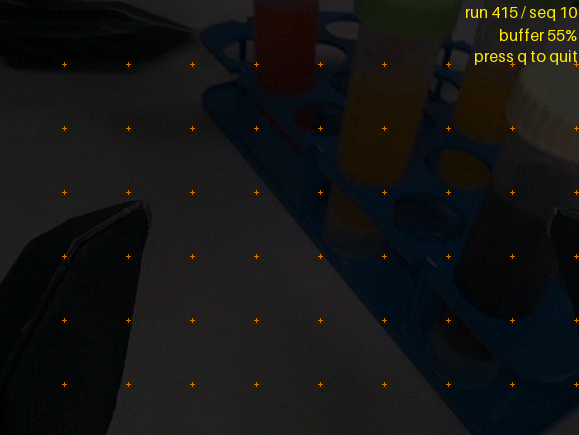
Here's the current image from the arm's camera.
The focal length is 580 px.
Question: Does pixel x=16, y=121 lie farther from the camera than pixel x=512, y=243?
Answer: yes

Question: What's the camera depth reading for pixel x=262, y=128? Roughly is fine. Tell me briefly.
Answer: Maybe 27 cm.

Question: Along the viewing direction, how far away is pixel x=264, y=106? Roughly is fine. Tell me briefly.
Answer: Looks like 26 cm.

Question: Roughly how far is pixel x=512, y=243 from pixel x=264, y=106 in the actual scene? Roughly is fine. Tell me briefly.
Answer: Around 14 cm, point to point.

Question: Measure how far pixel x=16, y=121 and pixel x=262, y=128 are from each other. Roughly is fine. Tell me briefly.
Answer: ~14 cm

